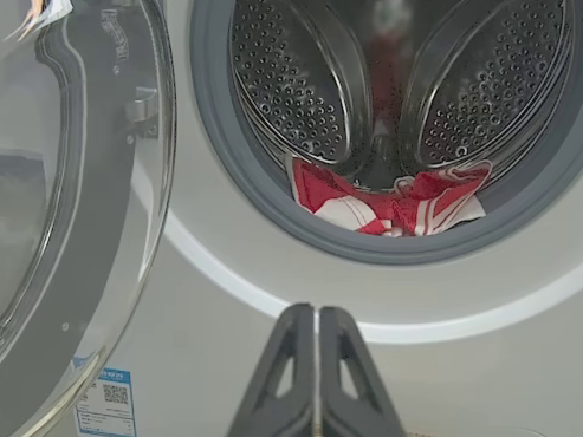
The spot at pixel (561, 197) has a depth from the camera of 47.3 cm.
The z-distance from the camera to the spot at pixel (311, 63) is 73.0 cm.
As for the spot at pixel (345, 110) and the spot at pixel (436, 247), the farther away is the spot at pixel (345, 110).
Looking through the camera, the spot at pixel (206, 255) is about 52.8 cm away.
